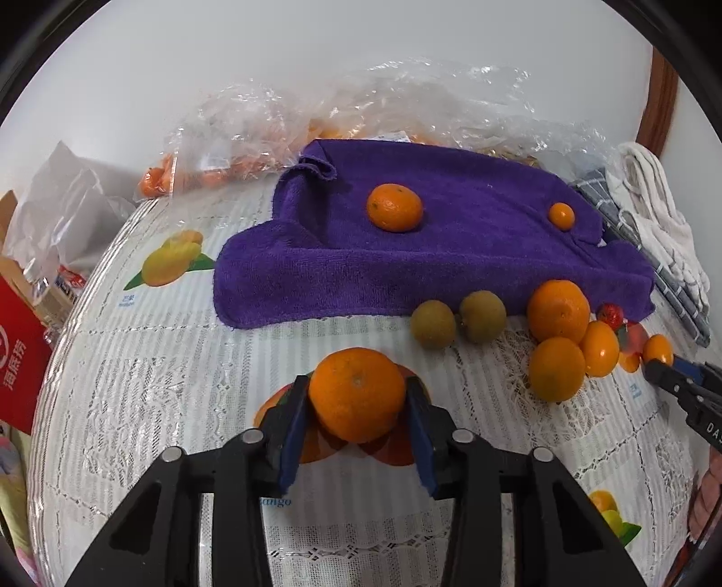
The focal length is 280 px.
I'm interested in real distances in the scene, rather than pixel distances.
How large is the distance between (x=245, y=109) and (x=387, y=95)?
6.90 inches

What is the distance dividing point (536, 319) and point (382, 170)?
217mm

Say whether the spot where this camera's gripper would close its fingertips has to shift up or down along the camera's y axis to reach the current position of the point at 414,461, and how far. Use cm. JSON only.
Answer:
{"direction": "down", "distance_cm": 3.0}

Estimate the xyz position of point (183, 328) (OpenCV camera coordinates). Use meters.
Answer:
(-0.105, 0.009, 0.143)

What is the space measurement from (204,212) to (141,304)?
0.374 ft

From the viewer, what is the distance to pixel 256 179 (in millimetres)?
256

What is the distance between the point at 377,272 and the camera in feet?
0.45

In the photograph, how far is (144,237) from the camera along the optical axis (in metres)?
0.20

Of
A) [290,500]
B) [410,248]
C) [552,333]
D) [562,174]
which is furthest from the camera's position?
[562,174]

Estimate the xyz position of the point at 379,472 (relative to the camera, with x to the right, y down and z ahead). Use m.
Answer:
(0.009, 0.067, 0.103)

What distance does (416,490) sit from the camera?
0.320ft

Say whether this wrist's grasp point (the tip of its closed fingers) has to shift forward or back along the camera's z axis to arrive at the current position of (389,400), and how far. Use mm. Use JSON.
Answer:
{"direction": "back", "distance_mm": 33}

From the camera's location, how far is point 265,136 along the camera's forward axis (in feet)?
0.78

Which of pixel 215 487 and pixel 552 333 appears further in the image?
pixel 552 333

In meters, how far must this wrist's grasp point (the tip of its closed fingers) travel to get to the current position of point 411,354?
0.03

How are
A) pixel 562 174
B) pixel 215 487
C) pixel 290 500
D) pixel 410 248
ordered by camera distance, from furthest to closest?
pixel 562 174, pixel 410 248, pixel 290 500, pixel 215 487

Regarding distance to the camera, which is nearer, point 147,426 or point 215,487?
point 215,487

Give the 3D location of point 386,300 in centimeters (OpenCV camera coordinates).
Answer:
(1.5, -0.7, 14.7)

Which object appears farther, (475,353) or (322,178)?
(322,178)

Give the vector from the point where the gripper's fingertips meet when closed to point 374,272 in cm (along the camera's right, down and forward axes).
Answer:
(0.8, -5.5, 0.6)

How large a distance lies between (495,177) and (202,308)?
0.33 metres

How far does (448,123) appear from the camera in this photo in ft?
0.92

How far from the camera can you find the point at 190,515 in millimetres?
47

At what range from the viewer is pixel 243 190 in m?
0.25

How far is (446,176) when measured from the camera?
0.27m

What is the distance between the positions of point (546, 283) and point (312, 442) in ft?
0.50

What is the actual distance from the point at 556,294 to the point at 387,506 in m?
0.14
